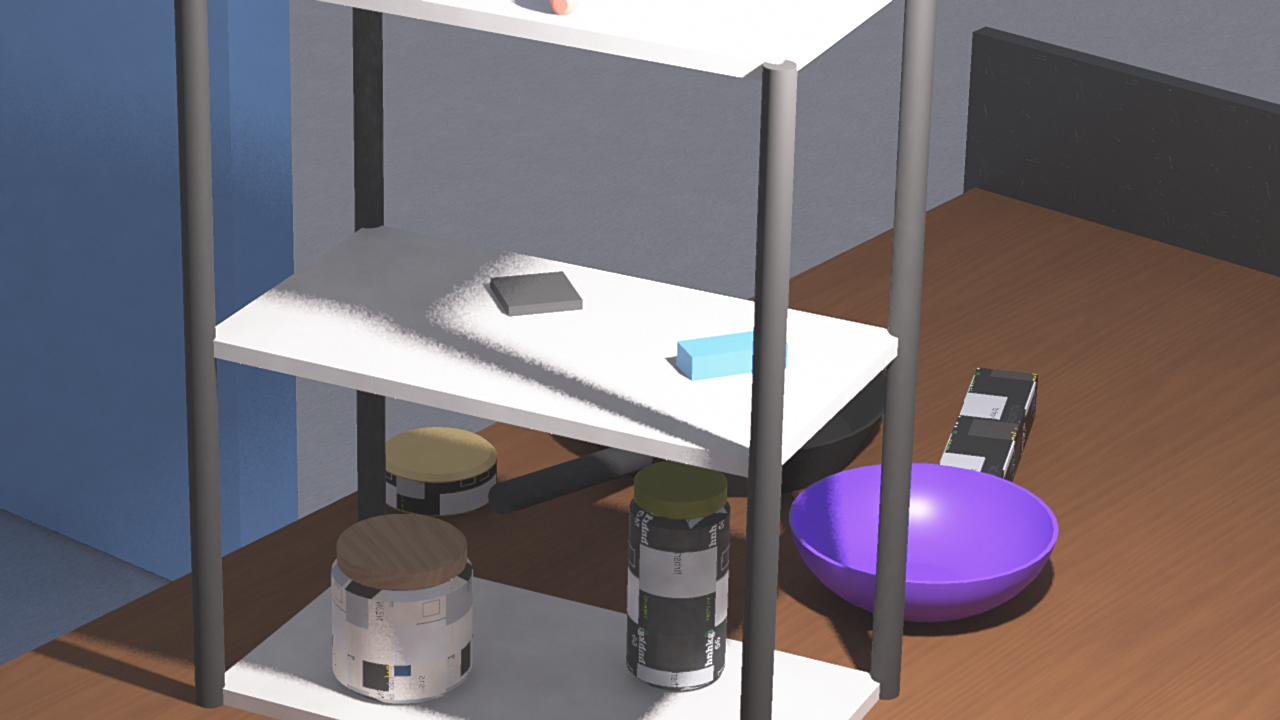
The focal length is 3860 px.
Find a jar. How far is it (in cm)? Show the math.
Position in the image: (678, 575)
Edges: (628, 574), (727, 577)
Span in the image = √((727 − 628)² + (577 − 574)²) = 99 px
Physical span ≈ 6.3 cm
Distance from the camera = focal length × physical span / span in the image = 3860 × 6.3 / 99 = 245.6 cm
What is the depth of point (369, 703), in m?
2.444
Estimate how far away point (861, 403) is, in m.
2.853
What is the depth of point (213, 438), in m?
2.383
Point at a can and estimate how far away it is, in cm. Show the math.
Position in the image: (439, 472)
Edges: (386, 473), (496, 473)
Span in the image = 496 − 386 = 110 px
Physical span ≈ 7.7 cm
Distance from the camera = focal length × physical span / span in the image = 3860 × 7.7 / 110 = 270.2 cm
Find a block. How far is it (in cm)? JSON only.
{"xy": [717, 356], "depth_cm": 231.6}
